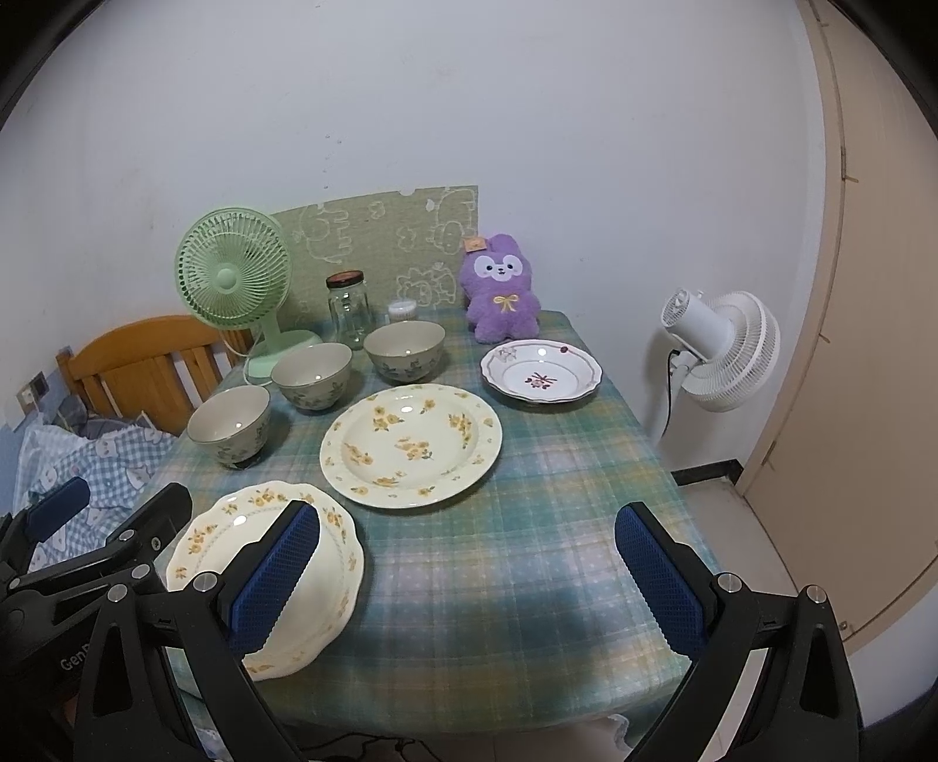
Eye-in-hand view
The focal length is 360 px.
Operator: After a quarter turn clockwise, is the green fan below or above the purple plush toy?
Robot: Above.
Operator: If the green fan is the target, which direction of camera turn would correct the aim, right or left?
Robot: Left.
